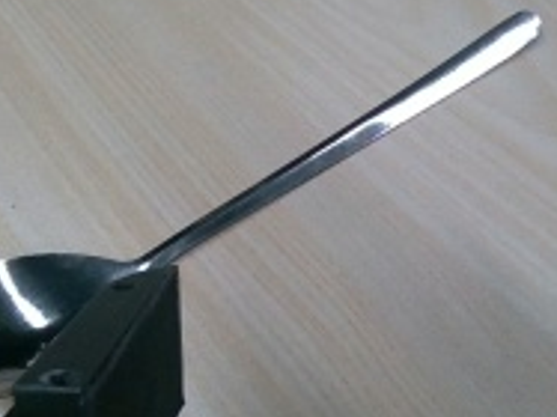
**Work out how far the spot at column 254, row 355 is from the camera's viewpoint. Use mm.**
~151 millimeters

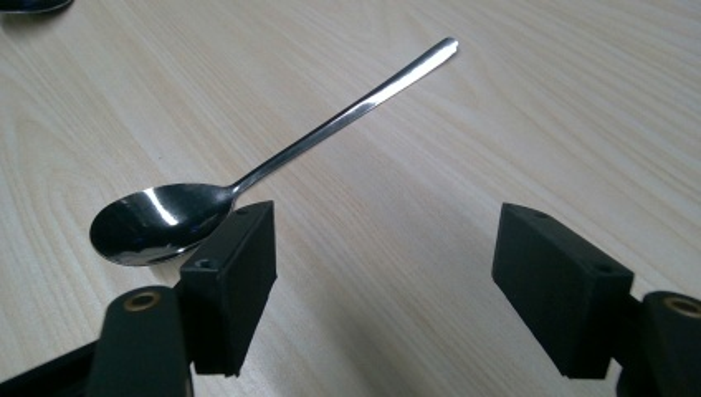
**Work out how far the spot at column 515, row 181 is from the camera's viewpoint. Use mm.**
~155 millimeters

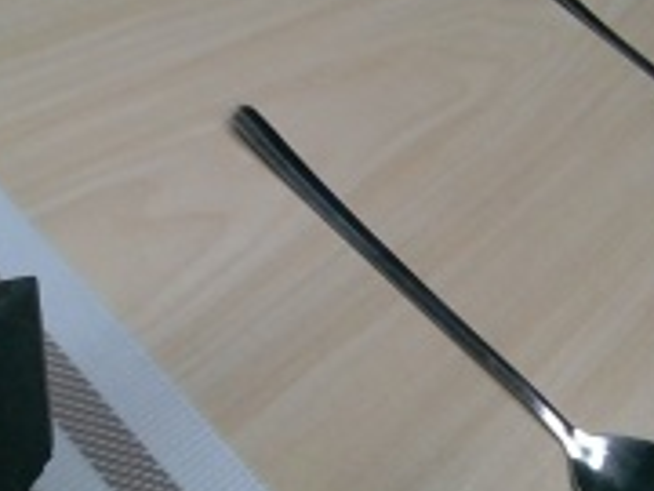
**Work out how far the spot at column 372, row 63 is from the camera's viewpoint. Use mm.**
~279 millimeters

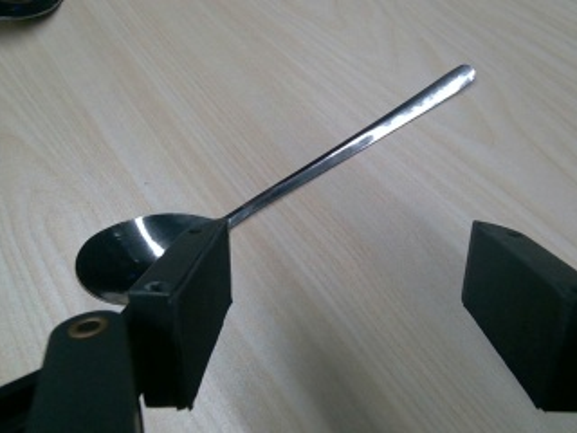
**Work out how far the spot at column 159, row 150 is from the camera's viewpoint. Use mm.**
~177 millimeters

